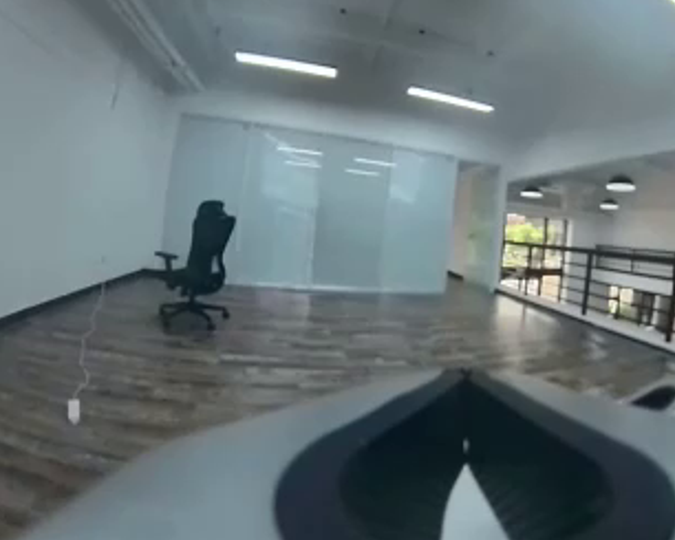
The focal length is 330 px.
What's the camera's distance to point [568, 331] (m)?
3.009
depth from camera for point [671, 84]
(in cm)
183.7
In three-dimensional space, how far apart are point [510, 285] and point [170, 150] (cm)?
526.8
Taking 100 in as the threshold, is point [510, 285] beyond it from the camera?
Yes.
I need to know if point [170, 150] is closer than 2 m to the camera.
No.
